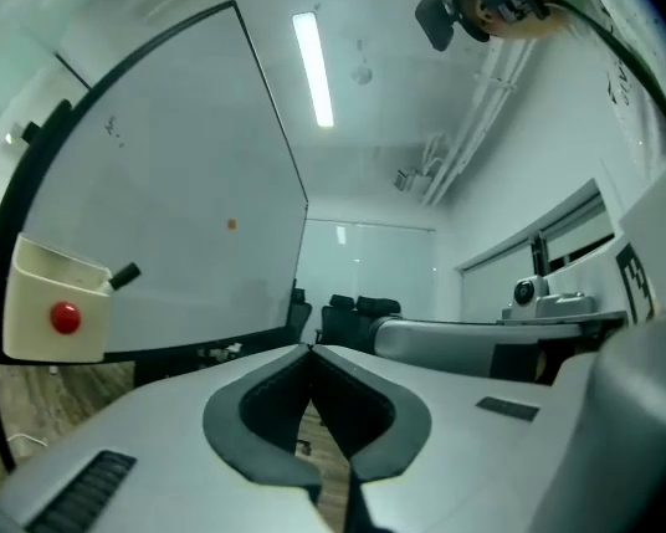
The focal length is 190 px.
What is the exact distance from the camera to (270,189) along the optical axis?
2.383 ft

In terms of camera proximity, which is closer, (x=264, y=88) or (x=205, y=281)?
(x=205, y=281)

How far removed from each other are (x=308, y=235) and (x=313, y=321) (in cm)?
136.2

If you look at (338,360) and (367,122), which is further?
(367,122)

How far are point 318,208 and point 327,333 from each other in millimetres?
2003

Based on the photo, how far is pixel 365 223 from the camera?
9.798 ft

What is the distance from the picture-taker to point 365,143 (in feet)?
8.860

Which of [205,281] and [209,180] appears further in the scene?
[205,281]

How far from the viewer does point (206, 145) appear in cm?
33.8

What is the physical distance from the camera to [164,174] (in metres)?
0.252

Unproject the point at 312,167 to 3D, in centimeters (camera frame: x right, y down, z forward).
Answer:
(-34.8, -183.9, 316.3)

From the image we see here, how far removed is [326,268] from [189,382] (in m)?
2.831

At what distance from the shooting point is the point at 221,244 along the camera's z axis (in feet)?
1.562

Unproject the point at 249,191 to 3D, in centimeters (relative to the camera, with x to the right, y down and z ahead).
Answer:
(-28.4, -25.6, 57.0)

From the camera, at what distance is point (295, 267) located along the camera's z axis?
1.259 m

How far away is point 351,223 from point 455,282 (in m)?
1.894

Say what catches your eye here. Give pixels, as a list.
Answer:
- whiteboard marker (123, 273)
- cream box (41, 311)

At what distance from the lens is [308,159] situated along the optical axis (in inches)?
122.02
